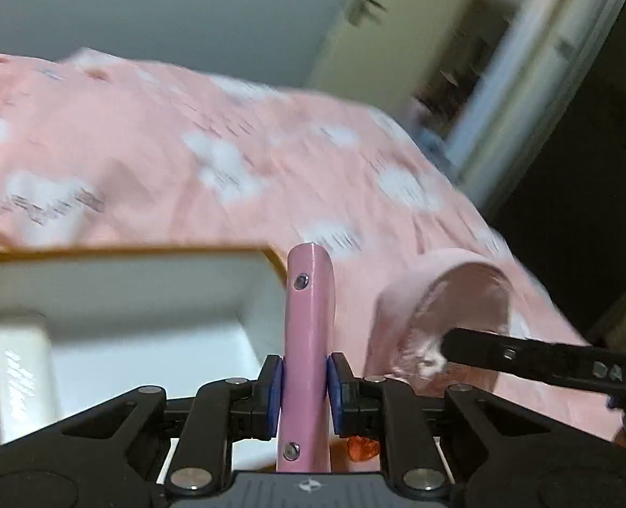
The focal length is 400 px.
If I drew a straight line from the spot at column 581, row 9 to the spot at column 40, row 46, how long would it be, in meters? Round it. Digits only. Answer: 2.6
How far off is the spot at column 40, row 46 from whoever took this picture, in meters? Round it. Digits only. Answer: 1.3
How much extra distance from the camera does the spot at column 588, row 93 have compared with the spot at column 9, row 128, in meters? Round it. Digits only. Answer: 1.1
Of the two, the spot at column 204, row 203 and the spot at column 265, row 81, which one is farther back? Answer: spot at column 265, row 81
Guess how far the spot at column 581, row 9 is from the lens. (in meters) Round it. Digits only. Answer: 1.4
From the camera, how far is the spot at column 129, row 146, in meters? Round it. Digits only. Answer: 0.5
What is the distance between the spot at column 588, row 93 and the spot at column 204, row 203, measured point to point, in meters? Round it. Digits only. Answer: 1.9
